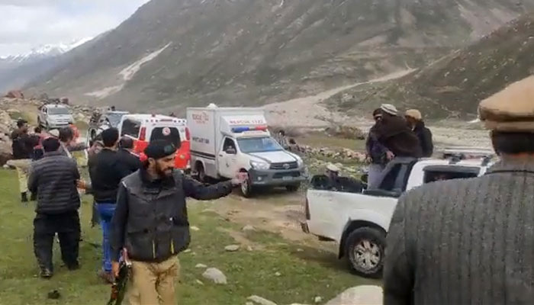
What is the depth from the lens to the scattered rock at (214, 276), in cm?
856.2
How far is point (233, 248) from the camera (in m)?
10.41
